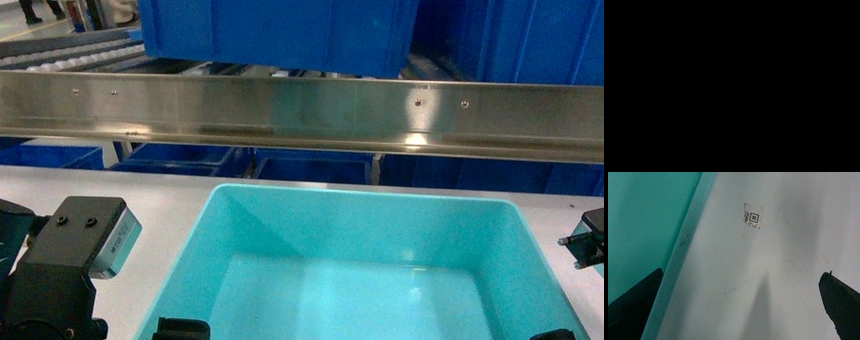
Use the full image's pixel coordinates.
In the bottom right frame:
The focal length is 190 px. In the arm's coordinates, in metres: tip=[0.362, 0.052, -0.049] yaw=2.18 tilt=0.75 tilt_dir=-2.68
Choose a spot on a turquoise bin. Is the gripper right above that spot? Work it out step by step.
Turquoise bin: pixel (633, 201)
Spot straight below the gripper: (729, 274)
Offset right in the picture ≈ -0.078 m
Offset up in the picture ≈ 0.057 m
Picture right, in the arm's axes = (cos(yaw), sin(yaw)) = (cos(2.18), sin(2.18)) = (-0.572, 0.820)
Picture up, in the arm's axes = (-sin(yaw), cos(yaw)) = (-0.820, -0.572)
Move = offset right × picture right + offset up × picture up = -0.078 × (-0.572, 0.820) + 0.057 × (-0.820, -0.572) = (-0.002, -0.097) m
Goal = tip + move = (0.362, 0.052) + (-0.002, -0.097) = (0.360, -0.045) m
Length of the move = √((-0.002)² + (-0.097)²) = 0.097 m
Lined up (within 0.02 m)? 0.097 ≥ 0.02, so no
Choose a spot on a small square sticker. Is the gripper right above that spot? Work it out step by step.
Small square sticker: pixel (753, 216)
Spot straight below the gripper: (729, 274)
Offset right in the picture ≈ 0.019 m
Offset up in the picture ≈ 0.049 m
Picture right, in the arm's axes = (cos(yaw), sin(yaw)) = (cos(2.18), sin(2.18)) = (-0.572, 0.820)
Picture up, in the arm's axes = (-sin(yaw), cos(yaw)) = (-0.820, -0.572)
Move = offset right × picture right + offset up × picture up = 0.019 × (-0.572, 0.820) + 0.049 × (-0.820, -0.572) = (-0.051, -0.012) m
Goal = tip + move = (0.362, 0.052) + (-0.051, -0.012) = (0.311, 0.040) m
Length of the move = √((-0.051)² + (-0.012)²) = 0.052 m
Lined up (within 0.02 m)? 0.052 ≥ 0.02, so no
